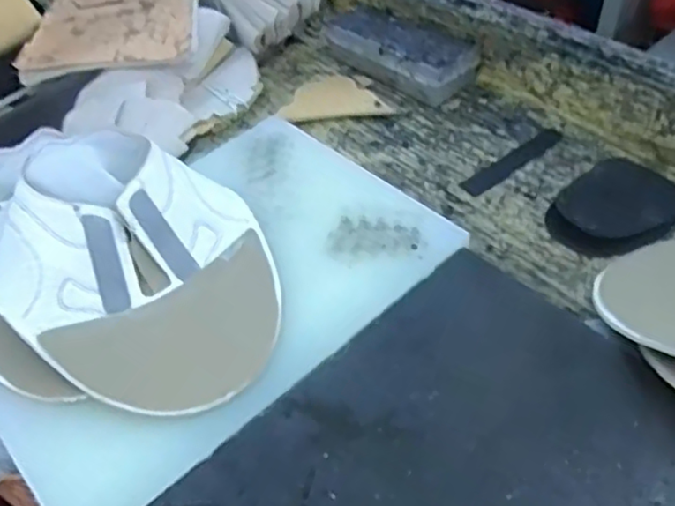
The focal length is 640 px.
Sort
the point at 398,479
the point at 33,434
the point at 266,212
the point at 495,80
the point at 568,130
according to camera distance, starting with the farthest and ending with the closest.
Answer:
the point at 495,80, the point at 568,130, the point at 266,212, the point at 33,434, the point at 398,479

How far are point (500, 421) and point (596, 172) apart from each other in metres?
0.288

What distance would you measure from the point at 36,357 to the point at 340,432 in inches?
8.71

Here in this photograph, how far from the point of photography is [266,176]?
0.592 meters

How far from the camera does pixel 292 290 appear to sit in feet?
1.605

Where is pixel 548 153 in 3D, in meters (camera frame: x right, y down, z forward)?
(0.201, -0.095, 0.604)

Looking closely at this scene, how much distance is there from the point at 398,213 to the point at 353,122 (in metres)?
0.177

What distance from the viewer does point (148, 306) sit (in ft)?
1.576

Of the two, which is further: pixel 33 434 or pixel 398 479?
pixel 33 434

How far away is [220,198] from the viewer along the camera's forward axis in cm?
52.9

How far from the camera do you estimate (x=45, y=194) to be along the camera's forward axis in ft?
1.596

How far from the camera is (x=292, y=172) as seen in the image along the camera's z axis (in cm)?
59.4

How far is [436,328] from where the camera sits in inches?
17.51

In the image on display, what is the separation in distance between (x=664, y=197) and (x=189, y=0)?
54.4cm

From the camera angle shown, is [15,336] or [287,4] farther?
[287,4]

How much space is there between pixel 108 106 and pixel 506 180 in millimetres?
401

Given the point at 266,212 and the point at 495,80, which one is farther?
the point at 495,80

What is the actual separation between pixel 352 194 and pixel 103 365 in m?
0.242

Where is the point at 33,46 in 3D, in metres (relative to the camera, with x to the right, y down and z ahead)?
(-0.341, -0.233, 0.735)

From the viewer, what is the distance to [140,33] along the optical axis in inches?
27.81

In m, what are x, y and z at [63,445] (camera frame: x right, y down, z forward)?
(-0.180, 0.126, 0.428)

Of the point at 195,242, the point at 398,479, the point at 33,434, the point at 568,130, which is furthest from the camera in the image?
the point at 568,130

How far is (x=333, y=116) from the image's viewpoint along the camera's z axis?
2.230ft
